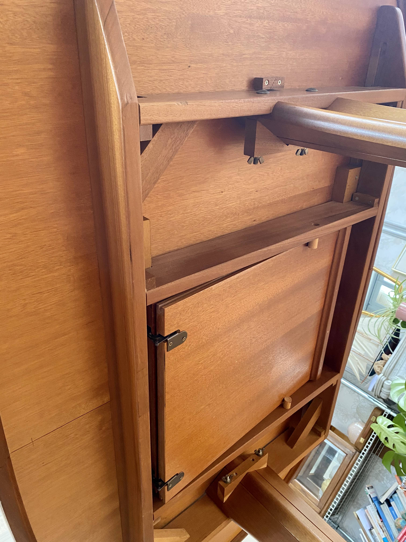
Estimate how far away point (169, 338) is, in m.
0.63
